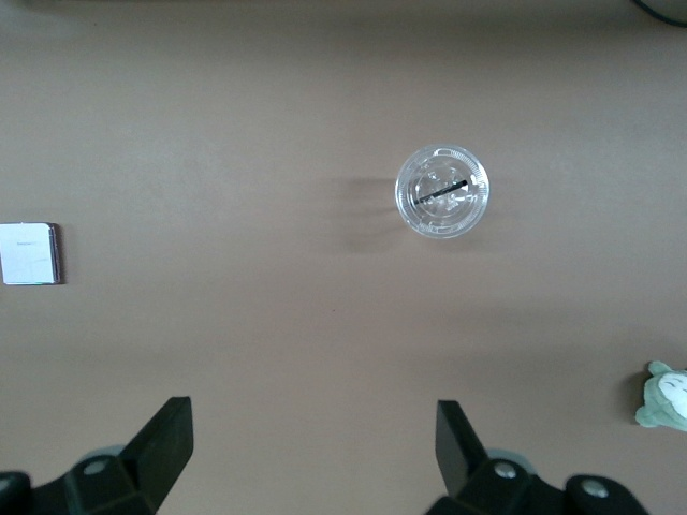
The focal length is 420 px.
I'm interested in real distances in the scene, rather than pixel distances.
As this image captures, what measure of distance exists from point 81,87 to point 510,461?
680 millimetres

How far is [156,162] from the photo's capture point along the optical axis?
1.885 feet

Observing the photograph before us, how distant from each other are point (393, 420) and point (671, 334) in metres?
0.42

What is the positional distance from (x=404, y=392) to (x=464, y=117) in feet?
1.30

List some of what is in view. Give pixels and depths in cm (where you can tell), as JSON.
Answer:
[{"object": "phone", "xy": [29, 253], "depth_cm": 57.0}, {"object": "grey-green plush", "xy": [662, 398], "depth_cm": 54.6}, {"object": "clear lidded cup", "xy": [441, 192]}]

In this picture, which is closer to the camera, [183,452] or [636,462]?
[183,452]

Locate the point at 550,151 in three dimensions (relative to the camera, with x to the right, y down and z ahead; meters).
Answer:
(0.280, -0.148, 0.567)

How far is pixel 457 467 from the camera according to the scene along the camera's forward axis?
0.390ft

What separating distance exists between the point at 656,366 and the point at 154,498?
2.250 feet

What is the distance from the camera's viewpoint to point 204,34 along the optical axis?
1.832 ft

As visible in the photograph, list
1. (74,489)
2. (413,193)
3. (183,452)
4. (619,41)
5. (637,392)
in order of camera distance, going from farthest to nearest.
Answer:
(637,392)
(619,41)
(413,193)
(183,452)
(74,489)

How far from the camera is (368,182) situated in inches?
22.60

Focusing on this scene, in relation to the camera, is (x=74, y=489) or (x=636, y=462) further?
(x=636, y=462)

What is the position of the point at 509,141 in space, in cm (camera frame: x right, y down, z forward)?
(22.3, -16.2, 56.6)

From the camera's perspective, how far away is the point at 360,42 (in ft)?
1.83

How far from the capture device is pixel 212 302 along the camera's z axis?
0.59m

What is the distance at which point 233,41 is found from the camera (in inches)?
22.00

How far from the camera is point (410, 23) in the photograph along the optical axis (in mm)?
554
